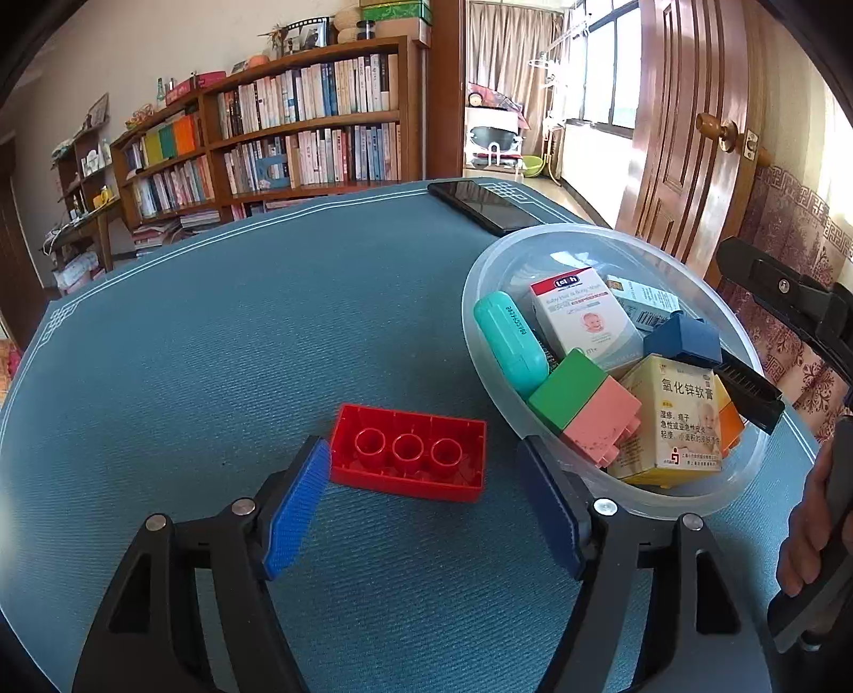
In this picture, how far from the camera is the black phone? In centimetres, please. 35.7
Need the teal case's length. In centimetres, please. 4.1
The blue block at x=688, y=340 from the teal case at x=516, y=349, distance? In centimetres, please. 8.3
